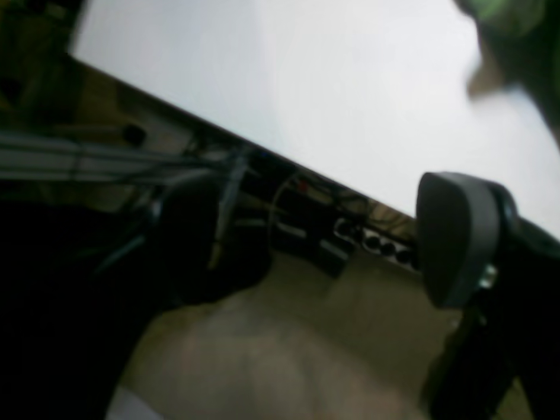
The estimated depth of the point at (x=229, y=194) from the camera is 104.4 cm.
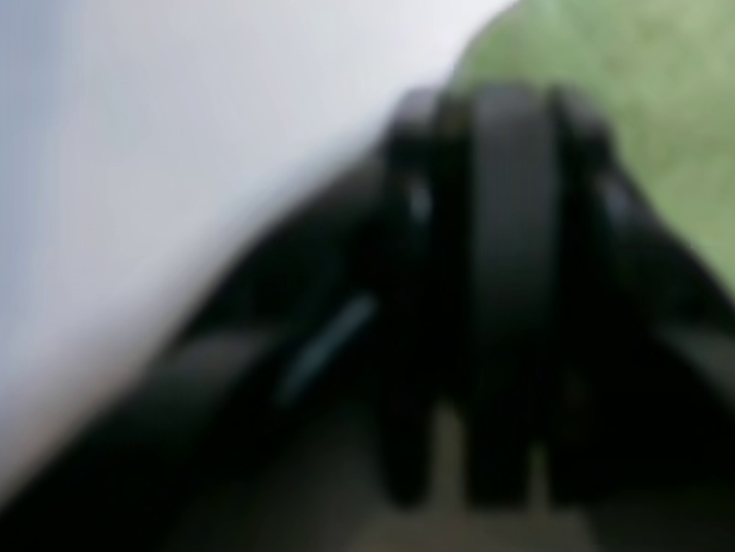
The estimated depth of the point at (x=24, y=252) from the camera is 15.8 cm.
